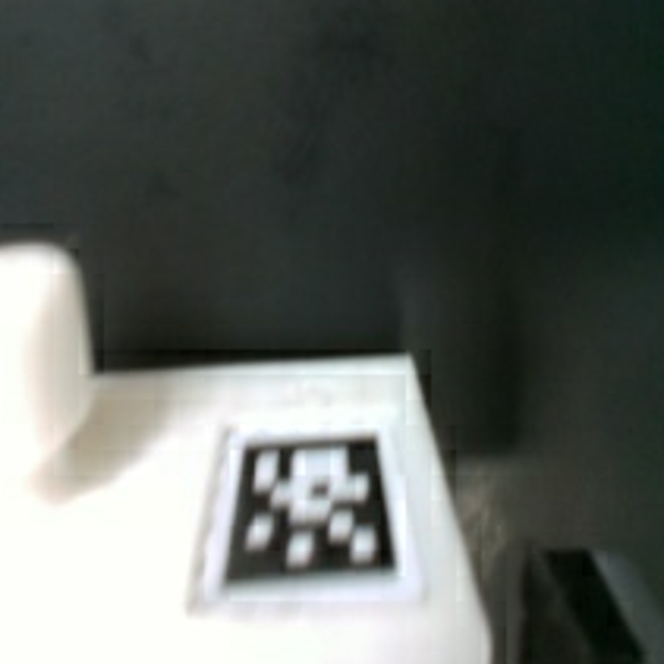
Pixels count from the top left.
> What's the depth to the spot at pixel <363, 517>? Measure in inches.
About 2.5 in
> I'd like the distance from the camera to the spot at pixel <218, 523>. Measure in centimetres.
About 6.3 cm
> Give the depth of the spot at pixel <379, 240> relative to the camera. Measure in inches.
About 3.4 in
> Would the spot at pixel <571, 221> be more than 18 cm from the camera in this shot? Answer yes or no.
No
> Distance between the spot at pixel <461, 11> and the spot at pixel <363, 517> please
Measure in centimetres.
About 4.8 cm
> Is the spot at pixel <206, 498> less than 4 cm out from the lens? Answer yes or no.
No
